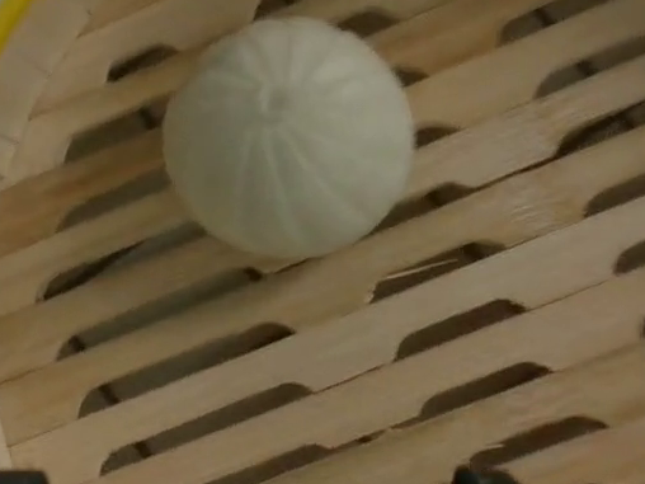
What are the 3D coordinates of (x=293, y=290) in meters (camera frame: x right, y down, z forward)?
(-0.006, 0.011, 0.250)

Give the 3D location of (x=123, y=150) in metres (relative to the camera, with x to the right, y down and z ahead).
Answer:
(-0.045, -0.021, 0.257)

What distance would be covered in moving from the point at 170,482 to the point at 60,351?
0.133 ft

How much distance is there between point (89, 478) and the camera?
25.2 centimetres

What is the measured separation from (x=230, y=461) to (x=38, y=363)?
5.0cm

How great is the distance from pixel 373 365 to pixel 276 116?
0.200 feet

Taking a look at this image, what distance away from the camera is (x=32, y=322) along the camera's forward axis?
25.8cm

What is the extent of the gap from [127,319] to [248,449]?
1.65 inches

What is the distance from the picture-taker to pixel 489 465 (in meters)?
0.247

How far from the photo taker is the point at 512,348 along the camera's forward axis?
24.5 centimetres

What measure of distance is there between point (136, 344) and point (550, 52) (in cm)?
11.1

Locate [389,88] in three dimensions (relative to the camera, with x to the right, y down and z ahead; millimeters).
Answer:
(13, -30, 228)

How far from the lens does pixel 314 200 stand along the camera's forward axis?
224 millimetres

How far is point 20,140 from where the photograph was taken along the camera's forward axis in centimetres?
25.1

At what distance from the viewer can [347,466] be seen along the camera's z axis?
0.245 meters

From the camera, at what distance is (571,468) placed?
0.794ft

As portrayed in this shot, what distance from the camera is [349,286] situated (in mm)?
249

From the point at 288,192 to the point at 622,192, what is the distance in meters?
0.077
